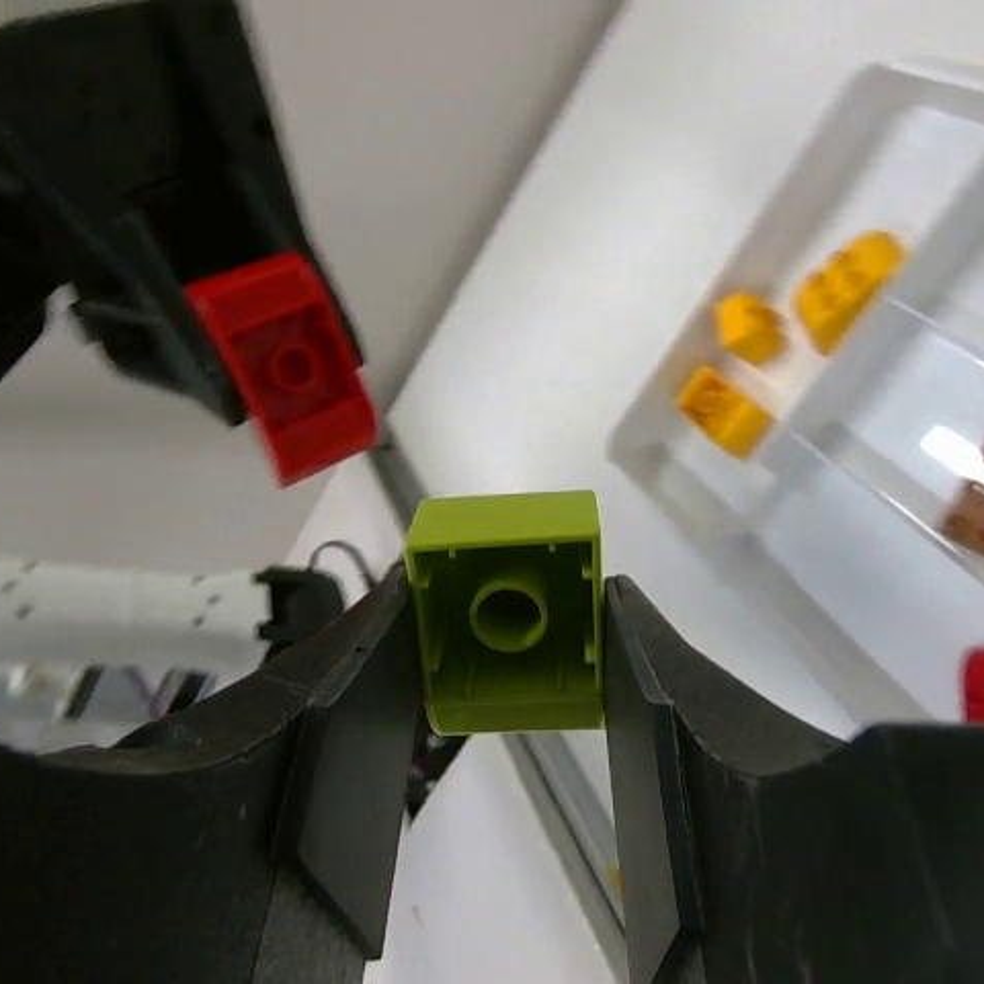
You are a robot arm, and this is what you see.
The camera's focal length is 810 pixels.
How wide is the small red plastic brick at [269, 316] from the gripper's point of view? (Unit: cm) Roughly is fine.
Approximately 3 cm.
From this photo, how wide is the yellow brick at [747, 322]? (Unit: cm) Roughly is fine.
Somewhere near 4 cm.
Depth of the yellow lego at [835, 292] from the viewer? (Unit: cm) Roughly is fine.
Approximately 41 cm.
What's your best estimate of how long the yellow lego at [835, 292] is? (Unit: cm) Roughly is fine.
around 6 cm
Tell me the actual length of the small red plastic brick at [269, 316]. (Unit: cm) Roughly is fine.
Best guess, 6 cm.
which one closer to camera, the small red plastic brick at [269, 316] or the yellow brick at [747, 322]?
The small red plastic brick is the nearer one.
